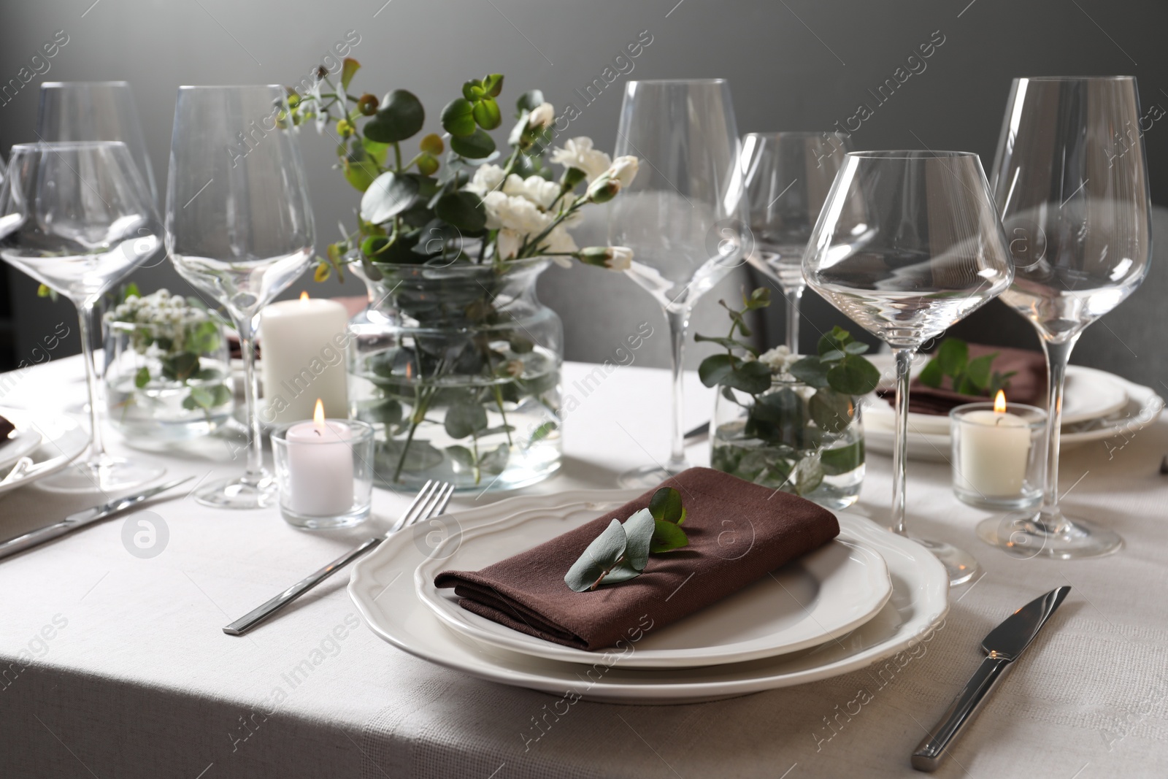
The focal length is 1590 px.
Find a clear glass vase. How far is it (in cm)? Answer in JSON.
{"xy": [458, 375], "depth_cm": 94.9}
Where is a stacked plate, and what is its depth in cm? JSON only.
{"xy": [667, 659], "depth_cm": 65.8}
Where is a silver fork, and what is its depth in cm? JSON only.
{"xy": [410, 516], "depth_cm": 88.9}
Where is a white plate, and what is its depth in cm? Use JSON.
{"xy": [644, 687], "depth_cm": 64.4}
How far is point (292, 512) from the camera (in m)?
0.894
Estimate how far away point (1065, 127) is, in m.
0.824
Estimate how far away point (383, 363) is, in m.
0.955
